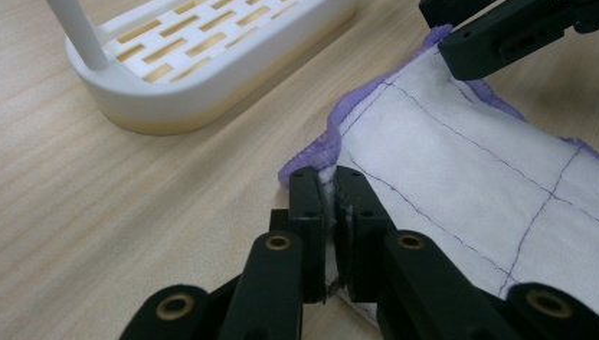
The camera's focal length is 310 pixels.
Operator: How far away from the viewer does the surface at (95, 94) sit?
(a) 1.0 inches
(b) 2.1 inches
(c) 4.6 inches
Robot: c
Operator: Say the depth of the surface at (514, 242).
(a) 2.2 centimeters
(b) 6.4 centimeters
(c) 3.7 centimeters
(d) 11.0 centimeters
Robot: d
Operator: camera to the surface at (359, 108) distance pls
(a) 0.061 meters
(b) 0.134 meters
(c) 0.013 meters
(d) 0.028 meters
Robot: b
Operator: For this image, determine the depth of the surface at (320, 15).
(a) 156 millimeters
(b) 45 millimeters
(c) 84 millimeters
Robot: a
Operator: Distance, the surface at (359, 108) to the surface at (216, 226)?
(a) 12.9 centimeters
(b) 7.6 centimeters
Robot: b
